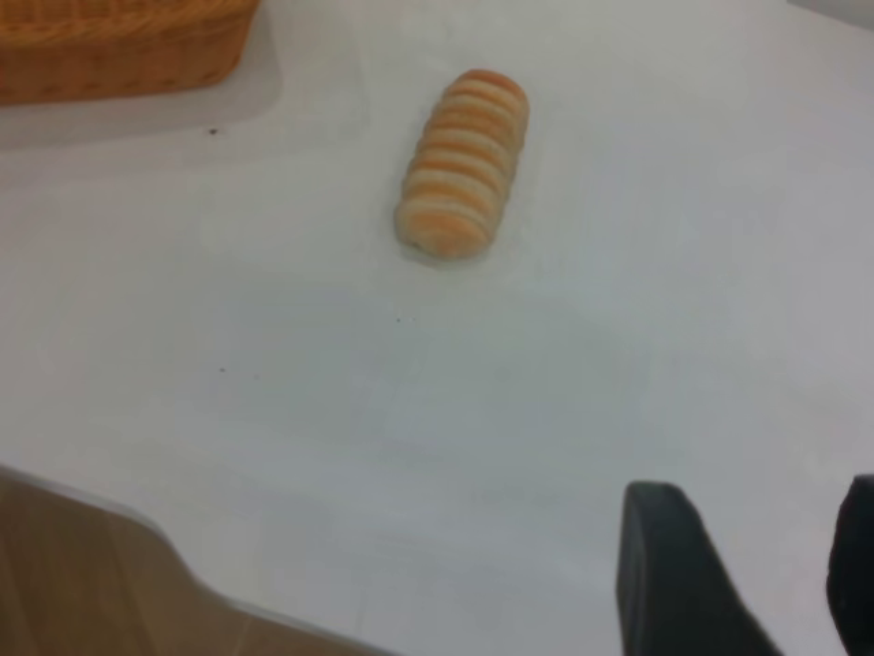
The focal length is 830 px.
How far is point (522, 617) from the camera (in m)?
0.418
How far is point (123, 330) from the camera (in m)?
0.463
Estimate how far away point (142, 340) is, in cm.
46.2
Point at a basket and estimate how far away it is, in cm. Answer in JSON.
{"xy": [64, 48], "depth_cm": 47.0}
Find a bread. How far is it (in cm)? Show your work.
Position in the image: (462, 167)
Endpoints: (417, 149), (512, 179)
Apparent size = √((512 − 417)² + (179 − 149)²) = 100 px
Physical size ≈ 6.3 cm
Distance = focal length × physical size / apparent size = 830 × 6.3 / 100 = 52.3 cm
